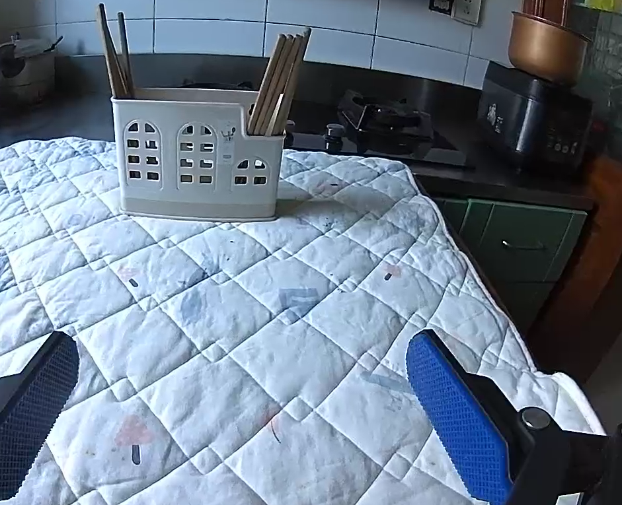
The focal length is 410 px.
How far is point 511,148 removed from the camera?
34.92 inches

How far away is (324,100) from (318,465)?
1.092 meters

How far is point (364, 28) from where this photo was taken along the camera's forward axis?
3.525ft

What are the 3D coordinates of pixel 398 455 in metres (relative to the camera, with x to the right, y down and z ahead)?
(0.065, 0.140, 0.253)

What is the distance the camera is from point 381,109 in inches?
39.38

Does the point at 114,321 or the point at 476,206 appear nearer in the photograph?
the point at 114,321

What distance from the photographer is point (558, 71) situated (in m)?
0.783

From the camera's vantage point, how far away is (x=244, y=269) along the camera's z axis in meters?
0.406

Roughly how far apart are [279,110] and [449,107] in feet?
3.254

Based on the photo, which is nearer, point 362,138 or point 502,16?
point 362,138

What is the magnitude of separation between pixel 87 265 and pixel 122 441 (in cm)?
20.9

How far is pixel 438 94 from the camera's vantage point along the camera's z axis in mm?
1182

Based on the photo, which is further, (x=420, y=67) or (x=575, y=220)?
(x=420, y=67)

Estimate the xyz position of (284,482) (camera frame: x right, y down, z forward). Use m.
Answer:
(-0.011, 0.144, 0.225)

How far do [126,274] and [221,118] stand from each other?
189 millimetres

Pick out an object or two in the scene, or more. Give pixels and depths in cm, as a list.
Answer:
- rice cooker (534, 115): 81.0 cm
- stove (379, 127): 93.5 cm

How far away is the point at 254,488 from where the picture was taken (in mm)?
218

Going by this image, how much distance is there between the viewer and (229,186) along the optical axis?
454 millimetres
